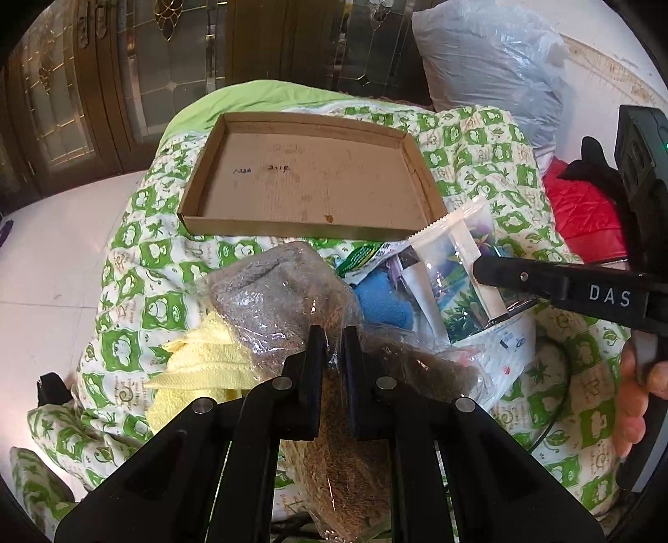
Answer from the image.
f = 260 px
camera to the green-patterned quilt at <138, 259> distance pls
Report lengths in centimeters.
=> 21.1 centimeters
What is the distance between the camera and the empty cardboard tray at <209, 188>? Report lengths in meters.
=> 0.274 meters
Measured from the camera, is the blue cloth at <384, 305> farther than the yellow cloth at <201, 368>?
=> yes
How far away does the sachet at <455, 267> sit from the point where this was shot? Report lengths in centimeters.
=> 16.4 centimeters
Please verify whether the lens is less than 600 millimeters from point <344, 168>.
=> yes
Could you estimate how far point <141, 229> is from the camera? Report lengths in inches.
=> 9.1 inches
